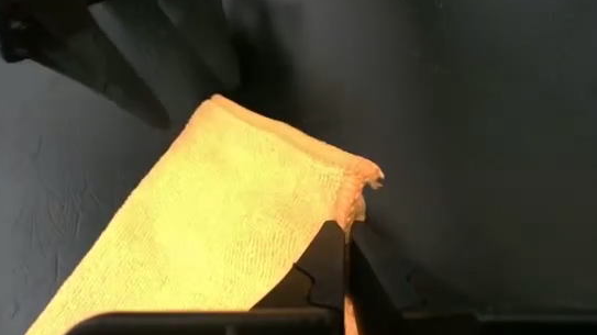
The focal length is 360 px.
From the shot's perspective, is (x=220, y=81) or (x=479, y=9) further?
(x=220, y=81)

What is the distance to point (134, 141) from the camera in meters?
0.23

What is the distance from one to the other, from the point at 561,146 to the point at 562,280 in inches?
2.15

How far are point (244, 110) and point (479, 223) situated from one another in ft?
0.43

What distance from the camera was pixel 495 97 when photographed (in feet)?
0.53

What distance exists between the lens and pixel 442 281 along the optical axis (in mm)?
139

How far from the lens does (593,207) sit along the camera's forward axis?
0.428 ft

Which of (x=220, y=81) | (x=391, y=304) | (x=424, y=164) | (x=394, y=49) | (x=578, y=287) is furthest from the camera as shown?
(x=220, y=81)

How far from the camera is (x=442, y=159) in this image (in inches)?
6.22

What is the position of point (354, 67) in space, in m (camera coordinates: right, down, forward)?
(0.031, -0.054, 0.194)

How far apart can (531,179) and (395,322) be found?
0.382 ft

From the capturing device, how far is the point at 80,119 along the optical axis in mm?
256

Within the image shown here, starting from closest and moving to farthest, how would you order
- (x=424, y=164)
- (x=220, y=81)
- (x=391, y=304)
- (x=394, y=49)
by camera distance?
1. (x=391, y=304)
2. (x=424, y=164)
3. (x=394, y=49)
4. (x=220, y=81)

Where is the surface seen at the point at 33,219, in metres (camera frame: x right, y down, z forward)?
(-0.172, 0.034, 0.235)

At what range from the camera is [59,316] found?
17.8 cm

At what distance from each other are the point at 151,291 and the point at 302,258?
0.12 meters

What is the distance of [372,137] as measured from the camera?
0.17 m

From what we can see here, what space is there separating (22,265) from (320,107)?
0.678 ft

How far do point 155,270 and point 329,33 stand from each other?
159mm

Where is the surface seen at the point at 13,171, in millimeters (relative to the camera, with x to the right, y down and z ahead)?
(-203, 3, 260)

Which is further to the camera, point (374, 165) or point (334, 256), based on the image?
point (374, 165)

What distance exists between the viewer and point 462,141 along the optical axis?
15.8 centimetres

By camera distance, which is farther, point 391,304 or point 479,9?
point 479,9
